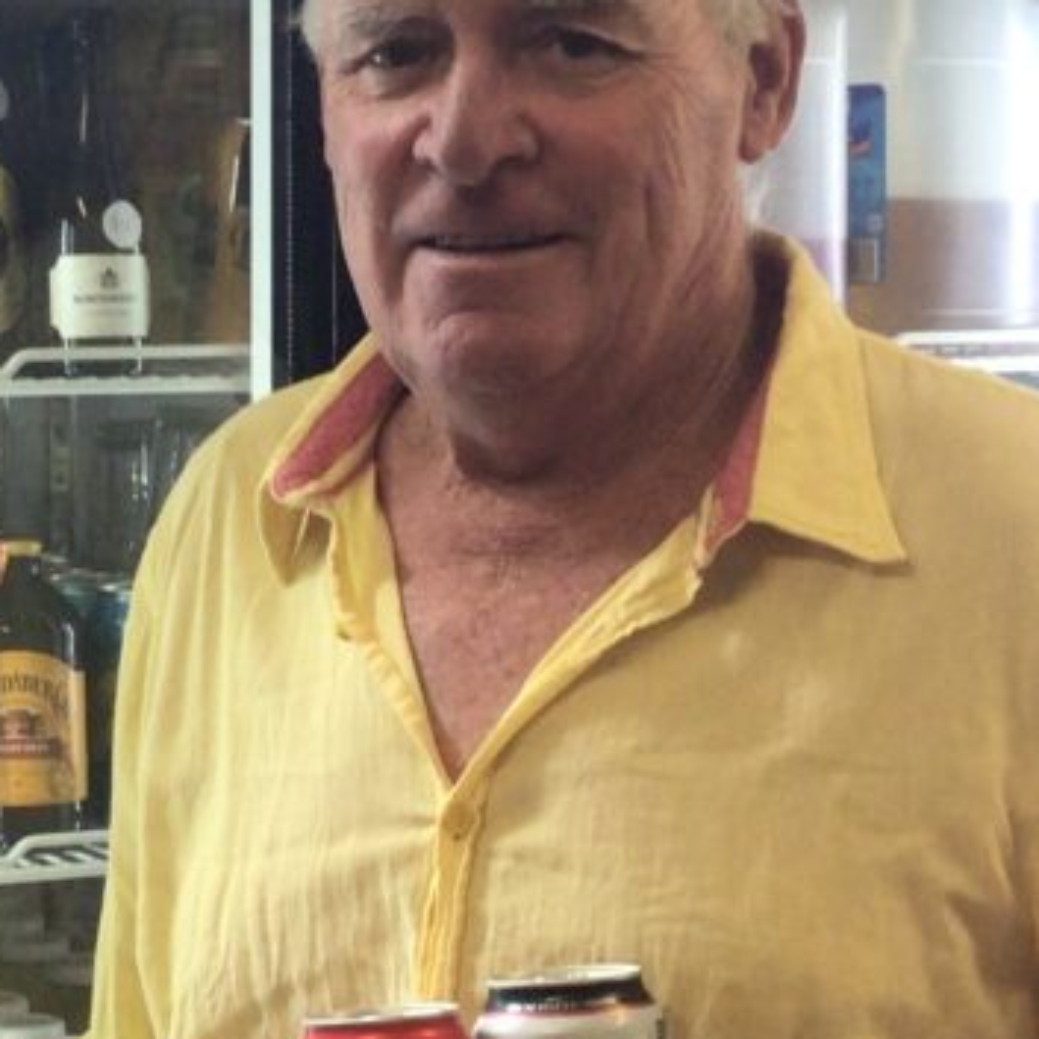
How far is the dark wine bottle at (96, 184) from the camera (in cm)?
212.9
